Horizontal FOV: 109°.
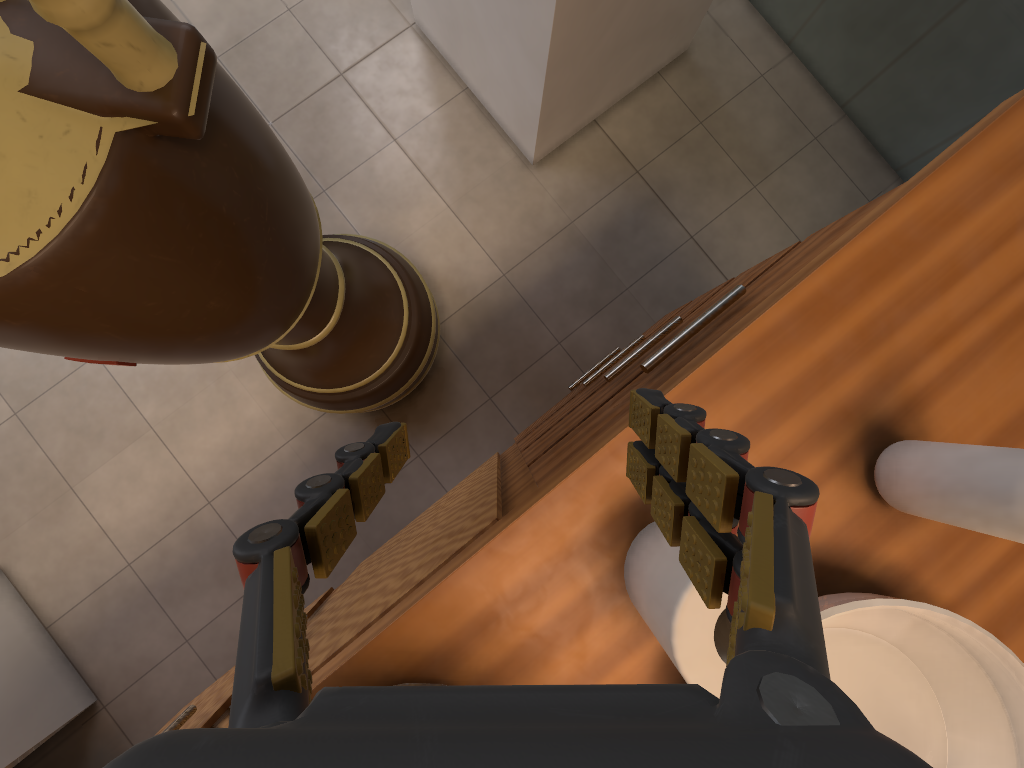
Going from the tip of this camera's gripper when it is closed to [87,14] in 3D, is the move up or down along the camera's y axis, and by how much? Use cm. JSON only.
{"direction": "up", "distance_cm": 25.6}

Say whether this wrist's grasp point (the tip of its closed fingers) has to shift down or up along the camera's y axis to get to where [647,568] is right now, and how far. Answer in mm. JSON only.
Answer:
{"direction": "down", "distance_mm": 121}

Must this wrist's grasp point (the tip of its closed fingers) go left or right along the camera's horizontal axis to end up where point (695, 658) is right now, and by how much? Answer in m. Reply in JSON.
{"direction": "right", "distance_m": 0.119}

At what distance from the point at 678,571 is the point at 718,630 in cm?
7.8

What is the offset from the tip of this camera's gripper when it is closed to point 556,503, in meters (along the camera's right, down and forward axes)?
(0.039, 0.082, 0.174)

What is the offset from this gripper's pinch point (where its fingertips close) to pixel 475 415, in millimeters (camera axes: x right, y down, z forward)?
(-123, 76, 1050)

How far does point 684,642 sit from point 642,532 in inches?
3.94

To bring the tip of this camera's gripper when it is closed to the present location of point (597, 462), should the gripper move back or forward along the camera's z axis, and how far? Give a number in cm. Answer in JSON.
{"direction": "forward", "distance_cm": 17.7}

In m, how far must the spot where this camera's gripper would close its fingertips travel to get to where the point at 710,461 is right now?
0.08

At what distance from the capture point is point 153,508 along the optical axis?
3.807ft

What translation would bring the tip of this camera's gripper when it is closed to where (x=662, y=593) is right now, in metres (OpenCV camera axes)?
(0.107, 0.123, 0.100)

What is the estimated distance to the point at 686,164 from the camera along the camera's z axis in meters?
1.30

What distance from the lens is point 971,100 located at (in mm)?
1082

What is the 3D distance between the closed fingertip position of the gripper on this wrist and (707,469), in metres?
0.08

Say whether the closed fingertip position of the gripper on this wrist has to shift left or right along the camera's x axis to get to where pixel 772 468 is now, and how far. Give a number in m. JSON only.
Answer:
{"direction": "right", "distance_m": 0.065}

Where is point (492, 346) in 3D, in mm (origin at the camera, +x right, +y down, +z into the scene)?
(-65, -126, 1234)

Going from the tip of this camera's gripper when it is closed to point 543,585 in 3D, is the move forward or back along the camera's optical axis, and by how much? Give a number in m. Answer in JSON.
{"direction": "forward", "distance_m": 0.168}

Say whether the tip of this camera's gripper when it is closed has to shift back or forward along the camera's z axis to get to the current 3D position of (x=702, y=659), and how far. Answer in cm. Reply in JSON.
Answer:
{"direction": "forward", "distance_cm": 7.7}

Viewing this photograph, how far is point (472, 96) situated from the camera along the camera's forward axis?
128.7cm

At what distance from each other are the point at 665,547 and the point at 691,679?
0.273 feet
